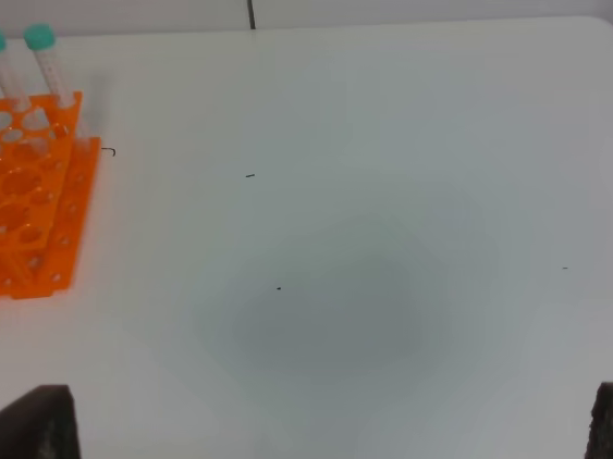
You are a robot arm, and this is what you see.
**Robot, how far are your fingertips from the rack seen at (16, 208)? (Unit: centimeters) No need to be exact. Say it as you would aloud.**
Forty-one centimetres.

